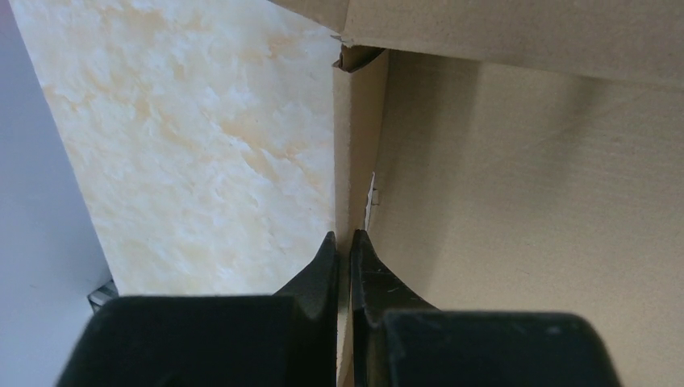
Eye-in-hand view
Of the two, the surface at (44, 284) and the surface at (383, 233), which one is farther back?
The surface at (44, 284)

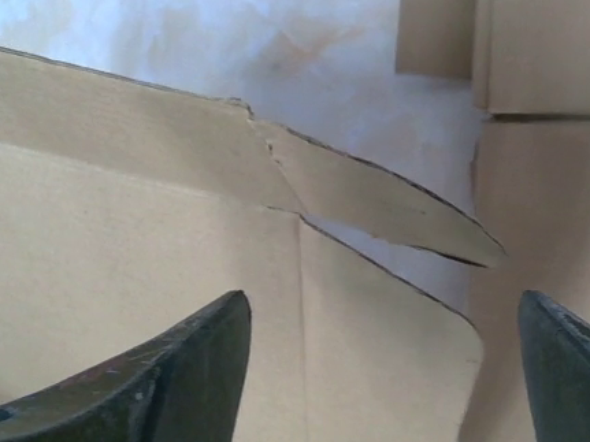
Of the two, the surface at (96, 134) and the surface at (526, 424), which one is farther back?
The surface at (526, 424)

